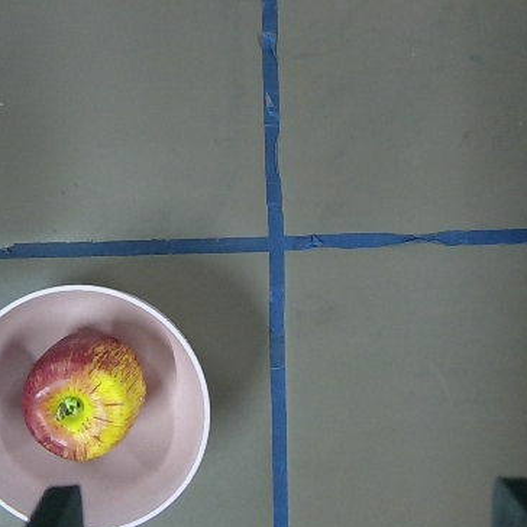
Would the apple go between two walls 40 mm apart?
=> No.
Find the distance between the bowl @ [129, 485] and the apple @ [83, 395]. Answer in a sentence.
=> The vector from the bowl @ [129, 485] to the apple @ [83, 395] has a length of 74 mm.
